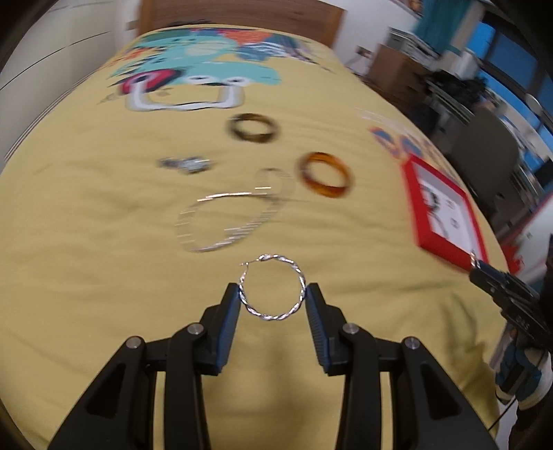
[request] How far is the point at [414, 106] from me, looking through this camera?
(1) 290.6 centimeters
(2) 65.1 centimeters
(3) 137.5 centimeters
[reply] 3
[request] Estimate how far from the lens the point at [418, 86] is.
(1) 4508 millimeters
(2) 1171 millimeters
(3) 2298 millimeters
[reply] 2
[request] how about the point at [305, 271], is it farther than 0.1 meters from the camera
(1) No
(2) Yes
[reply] 2
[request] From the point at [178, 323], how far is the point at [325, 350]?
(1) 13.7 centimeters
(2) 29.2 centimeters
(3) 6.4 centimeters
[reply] 1
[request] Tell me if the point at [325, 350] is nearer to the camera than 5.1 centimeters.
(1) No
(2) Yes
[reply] 1
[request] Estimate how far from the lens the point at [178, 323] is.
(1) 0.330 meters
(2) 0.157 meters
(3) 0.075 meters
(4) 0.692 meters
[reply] 2
